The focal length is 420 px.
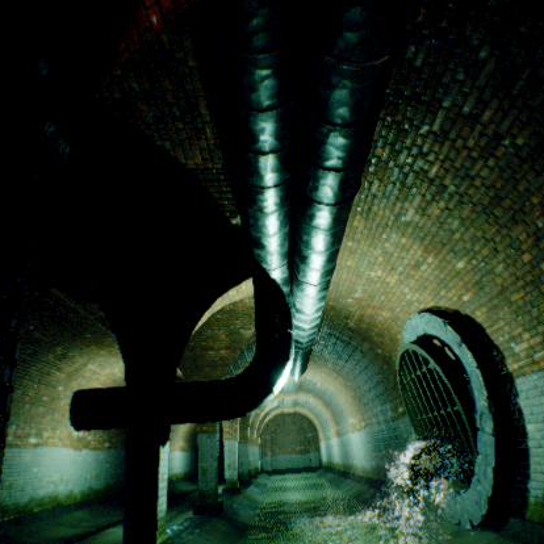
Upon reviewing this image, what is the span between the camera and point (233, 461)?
1452 cm

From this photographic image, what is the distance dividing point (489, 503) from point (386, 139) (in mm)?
4747

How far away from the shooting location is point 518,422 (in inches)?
192

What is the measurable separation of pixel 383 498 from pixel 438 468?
4.31m

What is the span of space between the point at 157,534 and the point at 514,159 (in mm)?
5868

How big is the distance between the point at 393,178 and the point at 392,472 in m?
8.90

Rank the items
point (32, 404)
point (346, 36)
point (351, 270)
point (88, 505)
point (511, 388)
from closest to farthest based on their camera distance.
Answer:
point (346, 36) < point (511, 388) < point (351, 270) < point (32, 404) < point (88, 505)

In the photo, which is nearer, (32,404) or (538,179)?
(538,179)

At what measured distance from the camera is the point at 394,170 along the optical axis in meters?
4.98

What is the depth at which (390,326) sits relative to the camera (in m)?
8.60

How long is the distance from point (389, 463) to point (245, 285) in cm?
719

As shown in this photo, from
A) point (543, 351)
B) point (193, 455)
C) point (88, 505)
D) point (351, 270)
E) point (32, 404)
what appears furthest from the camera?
point (193, 455)

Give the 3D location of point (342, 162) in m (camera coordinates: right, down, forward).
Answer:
(0.57, -0.87, 3.46)

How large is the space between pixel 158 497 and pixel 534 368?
4.88 m

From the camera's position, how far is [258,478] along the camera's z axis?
892 inches

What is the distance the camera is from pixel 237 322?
9971 mm

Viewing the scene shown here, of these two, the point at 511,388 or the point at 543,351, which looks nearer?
the point at 543,351

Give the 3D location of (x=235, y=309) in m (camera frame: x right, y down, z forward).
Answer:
(-0.80, 0.87, 9.55)

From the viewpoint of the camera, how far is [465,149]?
167 inches

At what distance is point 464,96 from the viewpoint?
3.81 meters

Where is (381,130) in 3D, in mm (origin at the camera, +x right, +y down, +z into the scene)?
(1164, -1470, 4509)

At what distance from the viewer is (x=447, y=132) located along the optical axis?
13.8ft

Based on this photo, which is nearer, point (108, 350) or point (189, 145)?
point (189, 145)
